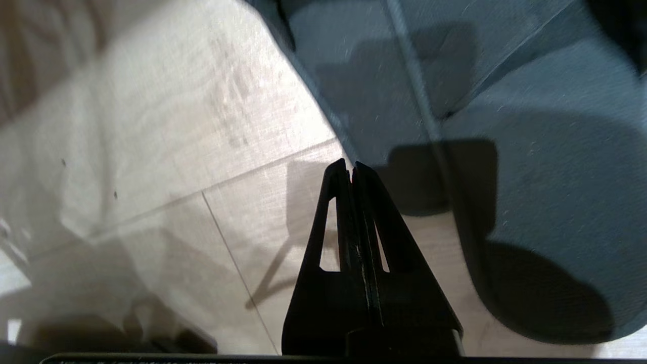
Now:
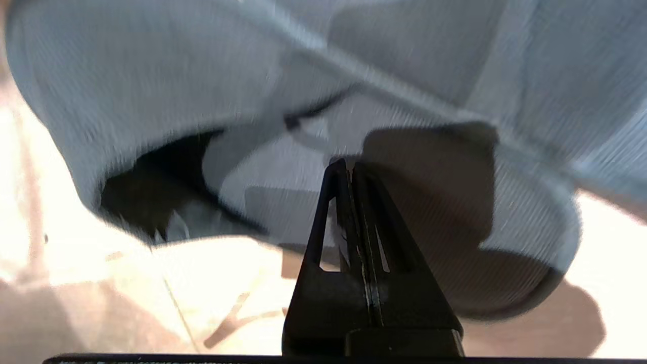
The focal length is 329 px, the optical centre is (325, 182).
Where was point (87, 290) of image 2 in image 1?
[149, 236]
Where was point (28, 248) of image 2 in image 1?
[99, 205]
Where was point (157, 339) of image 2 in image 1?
[209, 276]
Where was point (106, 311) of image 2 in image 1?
[165, 254]
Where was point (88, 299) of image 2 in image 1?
[150, 244]
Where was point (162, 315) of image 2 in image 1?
[213, 251]
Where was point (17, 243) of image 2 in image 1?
[91, 202]
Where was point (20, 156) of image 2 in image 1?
[96, 126]
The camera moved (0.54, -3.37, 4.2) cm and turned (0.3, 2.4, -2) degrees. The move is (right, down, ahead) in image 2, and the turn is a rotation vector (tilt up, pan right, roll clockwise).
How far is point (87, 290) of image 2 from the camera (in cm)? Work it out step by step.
Match in image 1: (149, 236)
Lens distortion: small
Without the rotation = (149, 236) rotated by (-0.3, -2.4, 2) degrees = (129, 233)
Disparity in y = 233 - 290 = -57 px
Pixels from centre = 233 - 182 = 51 px
Depth = (focal length * move down - pixels from centre * move ahead) / disparity = (329 * (-3.37) - 51 * 4.2) / (-57) = (-1108.73 - 214.2) / (-57) = -1322.93 / (-57) = 23.2 cm
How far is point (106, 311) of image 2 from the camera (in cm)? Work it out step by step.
Match in image 1: (165, 254)
Lens distortion: small
Without the rotation = (165, 254) rotated by (-0.3, -2.4, 2) degrees = (145, 251)
Disparity in y = 251 - 311 = -60 px
Pixels from centre = 251 - 182 = 69 px
Depth = (focal length * move down - pixels from centre * move ahead) / disparity = (329 * (-3.37) - 69 * 4.2) / (-60) = (-1108.73 - 289.8) / (-60) = -1398.53 / (-60) = 23.3 cm
